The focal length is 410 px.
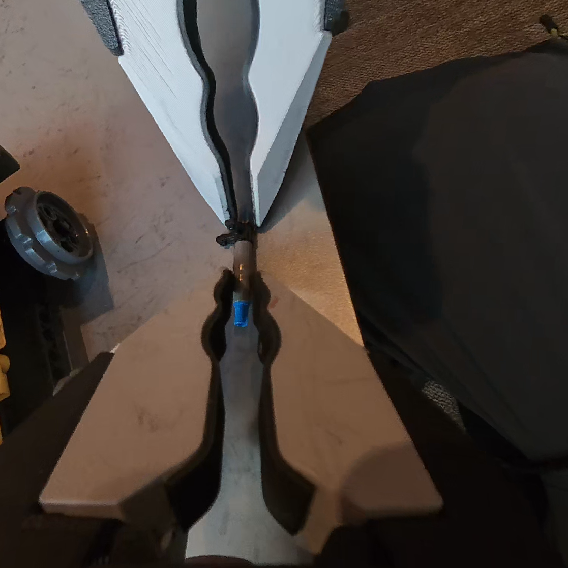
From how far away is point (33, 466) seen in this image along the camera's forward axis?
0.207 feet

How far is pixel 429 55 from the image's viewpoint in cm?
95.9

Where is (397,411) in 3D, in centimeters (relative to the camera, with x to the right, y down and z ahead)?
(2.2, 2.6, 8.2)

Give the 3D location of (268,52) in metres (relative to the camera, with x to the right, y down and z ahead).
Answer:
(-0.006, -0.066, 0.125)

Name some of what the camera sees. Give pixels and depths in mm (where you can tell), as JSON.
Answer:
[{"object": "short grey-brown sleeve", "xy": [241, 257], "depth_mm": 151}, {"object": "blue pin", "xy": [240, 312]}]

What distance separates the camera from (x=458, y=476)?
0.070 metres

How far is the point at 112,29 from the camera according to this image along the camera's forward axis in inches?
4.70

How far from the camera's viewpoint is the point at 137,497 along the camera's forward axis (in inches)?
2.39

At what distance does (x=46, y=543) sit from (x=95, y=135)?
190 millimetres

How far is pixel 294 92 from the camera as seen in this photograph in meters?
0.130

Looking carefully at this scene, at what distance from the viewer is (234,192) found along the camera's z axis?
6.48 inches

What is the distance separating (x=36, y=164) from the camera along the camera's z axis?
0.201 meters
